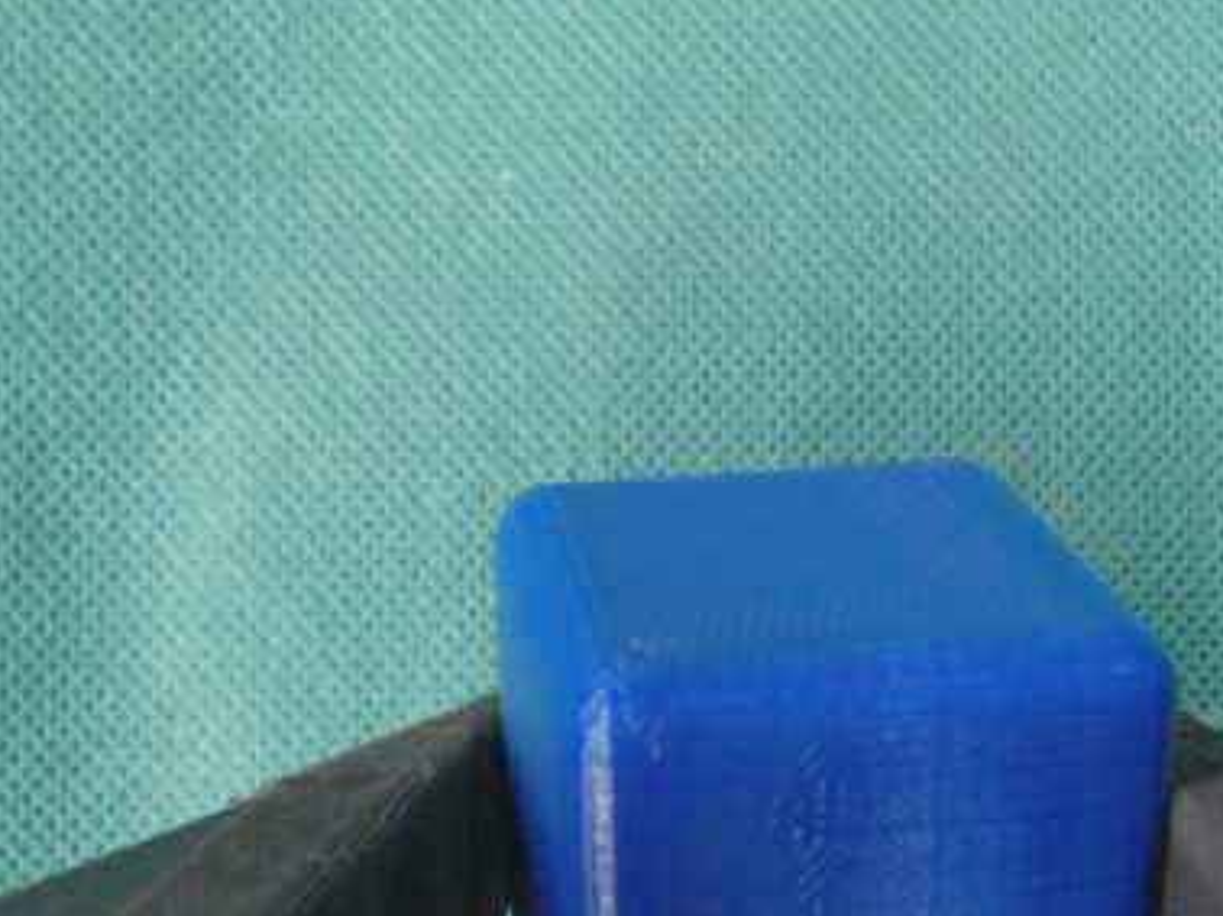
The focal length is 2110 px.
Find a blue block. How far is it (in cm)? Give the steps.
Pixel: (826, 836)
Opposite edges: (526, 867), (1165, 817)
Apparent size = sqrt((1165 - 526)^2 + (867 - 817)^2) = 641 px
Real size ≈ 4.0 cm
Depth = focal length * real size / apparent size = 2110 * 4.0 / 641 = 13.2 cm
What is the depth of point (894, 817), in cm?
12.8
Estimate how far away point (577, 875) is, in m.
0.13
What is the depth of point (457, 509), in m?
0.19
